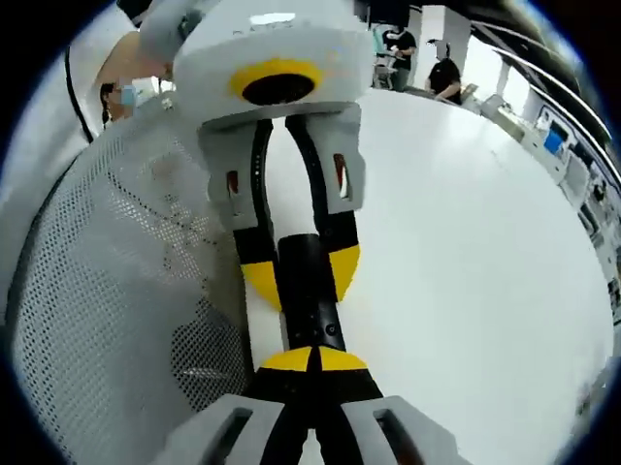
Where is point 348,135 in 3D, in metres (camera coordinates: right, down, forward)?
(0.020, -0.062, 0.099)

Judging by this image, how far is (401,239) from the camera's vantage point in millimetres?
188

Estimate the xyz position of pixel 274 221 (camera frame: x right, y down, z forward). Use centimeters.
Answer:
(-3.8, -2.8, 20.4)

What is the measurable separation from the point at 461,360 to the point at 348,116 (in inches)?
7.77

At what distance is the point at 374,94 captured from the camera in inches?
19.90

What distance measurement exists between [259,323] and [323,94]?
15.2 cm

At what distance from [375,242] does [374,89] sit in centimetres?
70.5

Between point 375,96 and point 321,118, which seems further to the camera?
point 375,96

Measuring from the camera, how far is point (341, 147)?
0.10 m

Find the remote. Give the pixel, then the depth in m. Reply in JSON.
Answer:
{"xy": [309, 305], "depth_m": 0.142}

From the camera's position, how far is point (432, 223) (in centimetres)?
19.9

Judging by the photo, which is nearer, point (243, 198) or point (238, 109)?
point (238, 109)

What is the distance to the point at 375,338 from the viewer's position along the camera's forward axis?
139mm

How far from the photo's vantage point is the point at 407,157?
272mm

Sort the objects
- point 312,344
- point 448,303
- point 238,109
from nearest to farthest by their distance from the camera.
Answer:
point 238,109, point 312,344, point 448,303

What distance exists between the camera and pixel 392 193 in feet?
0.74

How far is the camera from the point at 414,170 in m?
0.25

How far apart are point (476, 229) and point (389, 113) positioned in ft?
1.17
